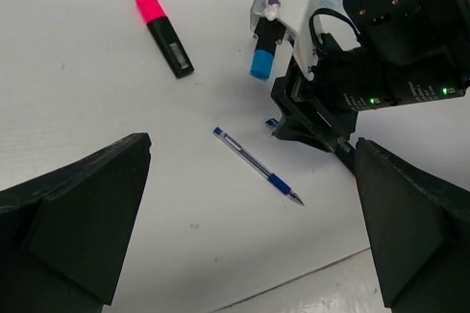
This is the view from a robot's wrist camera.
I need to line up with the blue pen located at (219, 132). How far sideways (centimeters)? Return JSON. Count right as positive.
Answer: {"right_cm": -4.7}
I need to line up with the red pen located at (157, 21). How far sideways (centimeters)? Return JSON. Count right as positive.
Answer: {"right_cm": -12.0}
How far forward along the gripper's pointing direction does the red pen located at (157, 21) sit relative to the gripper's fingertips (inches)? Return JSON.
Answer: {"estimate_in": 10.4}
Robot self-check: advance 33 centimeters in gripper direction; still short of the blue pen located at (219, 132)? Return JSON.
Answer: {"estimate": false}
